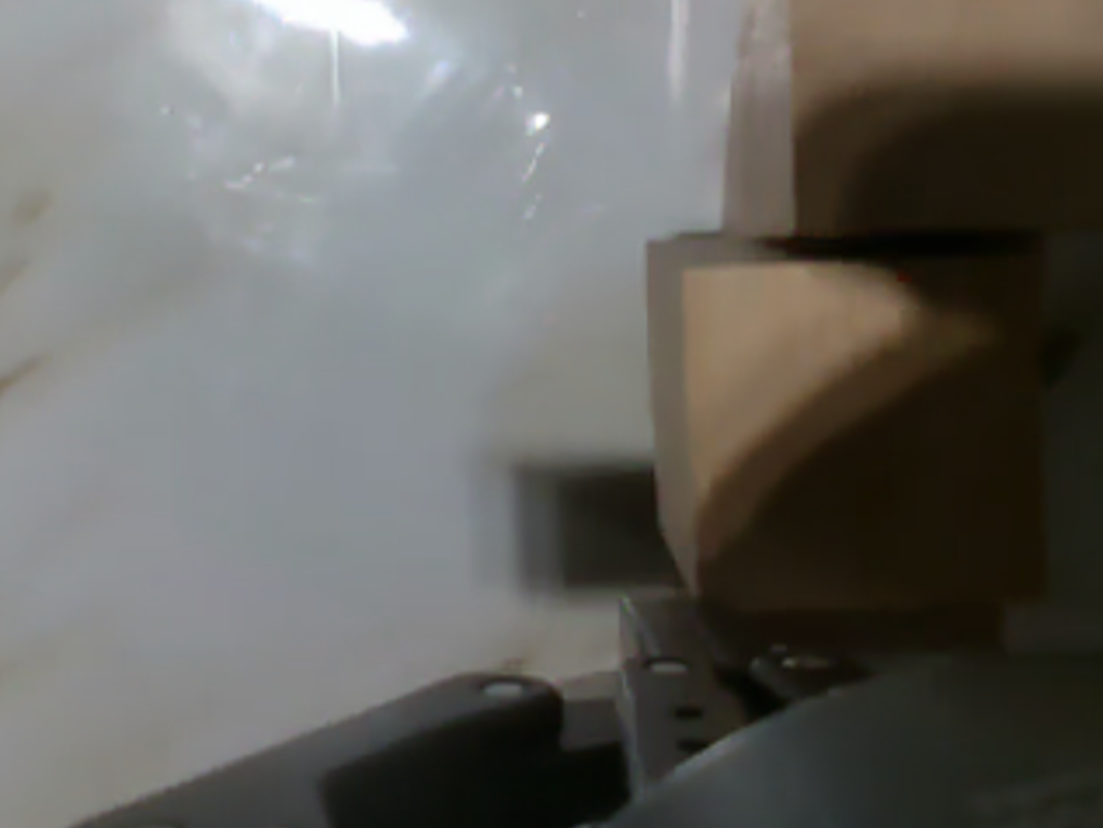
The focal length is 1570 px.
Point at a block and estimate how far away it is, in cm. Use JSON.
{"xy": [850, 478], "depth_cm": 22.2}
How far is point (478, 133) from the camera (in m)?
0.32
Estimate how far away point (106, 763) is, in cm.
34.0
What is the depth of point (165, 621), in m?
0.34
